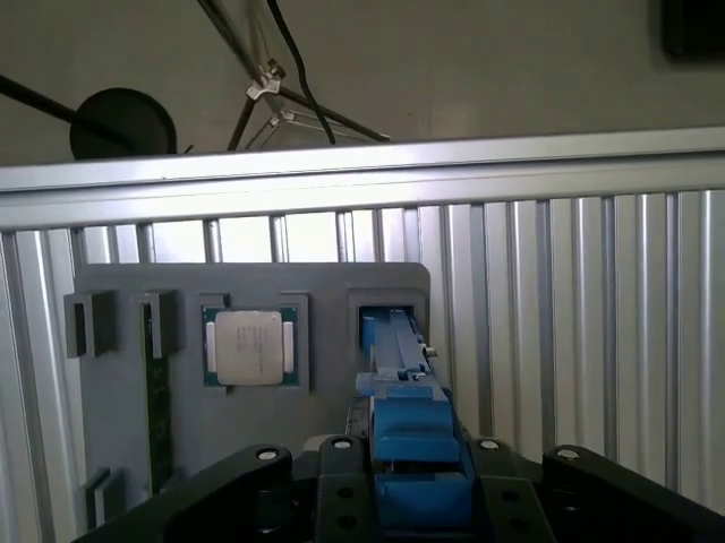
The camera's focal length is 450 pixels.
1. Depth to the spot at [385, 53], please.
106 cm
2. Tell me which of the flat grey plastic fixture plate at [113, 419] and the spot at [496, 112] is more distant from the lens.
the spot at [496, 112]
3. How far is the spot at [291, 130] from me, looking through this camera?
99 cm
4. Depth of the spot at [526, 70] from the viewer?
108 cm
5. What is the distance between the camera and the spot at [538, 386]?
28 cm
